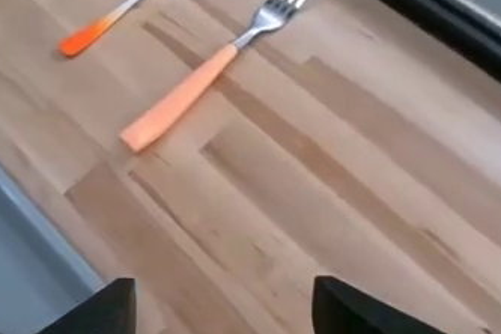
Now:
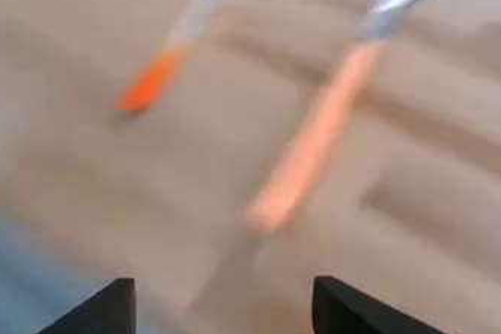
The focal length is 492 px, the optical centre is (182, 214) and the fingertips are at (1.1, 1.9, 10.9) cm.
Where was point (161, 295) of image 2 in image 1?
[47, 179]
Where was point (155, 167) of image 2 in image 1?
[71, 94]
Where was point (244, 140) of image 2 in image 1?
[137, 90]
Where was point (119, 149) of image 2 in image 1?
[50, 76]
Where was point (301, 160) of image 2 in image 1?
[169, 110]
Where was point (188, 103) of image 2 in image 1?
[108, 57]
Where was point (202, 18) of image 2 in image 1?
[135, 6]
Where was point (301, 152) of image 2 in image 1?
[170, 104]
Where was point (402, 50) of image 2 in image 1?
[255, 58]
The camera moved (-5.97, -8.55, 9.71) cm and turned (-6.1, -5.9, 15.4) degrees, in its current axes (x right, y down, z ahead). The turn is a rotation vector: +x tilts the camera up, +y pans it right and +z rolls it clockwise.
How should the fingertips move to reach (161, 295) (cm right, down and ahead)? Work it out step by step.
Same point in image 1: (47, 179)
Lens distortion: small
Without the rotation = (47, 179) rotated by (6.1, 5.9, -15.4) degrees = (87, 158)
Shift in y = 158 - 295 = -137 px
Pixels from centre = 158 - 214 = -56 px
Depth = (focal length × move down - pixels from centre × move ahead) / shift = (492 × (-8.55) - (-56) × 9.71) / (-137) = (-4206.6 - (-543.76)) / (-137) = -3662.84 / (-137) = 26.7 cm
Right of the camera = (x - centre x) × depth / focal length = (161 - 182) × 26.7 / 492 = -1.1 cm
Down from the camera = (y - centre y) × depth / focal length = (295 - 214) × 26.7 / 492 = 4.4 cm
From the fingertips = (right, down, depth) - fingertips = (-1.1, 4.4, 26.7) - (1.1, 1.9, 10.9) = (-2.2, 2.5, 15.8) cm
Is that point where the fingertips would close? no
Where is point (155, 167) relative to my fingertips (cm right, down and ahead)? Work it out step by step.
Same point in image 1: (71, 94)
Lens distortion: small
Without the rotation = (71, 94) rotated by (6.1, 5.9, -15.4) degrees = (85, 68)
Shift in y = 68 - 167 = -99 px
Pixels from centre = 68 - 214 = -146 px
Depth = (focal length × move down - pixels from centre × move ahead) / shift = (492 × (-8.55) - (-146) × 9.71) / (-99) = (-4206.6 - (-1417.66)) / (-99) = -2788.94 / (-99) = 28.2 cm
Right of the camera = (x - centre x) × depth / focal length = (155 - 182) × 28.2 / 492 = -1.5 cm
Down from the camera = (y - centre y) × depth / focal length = (167 - 214) × 28.2 / 492 = -2.7 cm
From the fingertips = (right, down, depth) - fingertips = (-1.5, -2.7, 28.2) - (1.1, 1.9, 10.9) = (-2.6, -4.6, 17.3) cm
Is that point where the fingertips would close? no
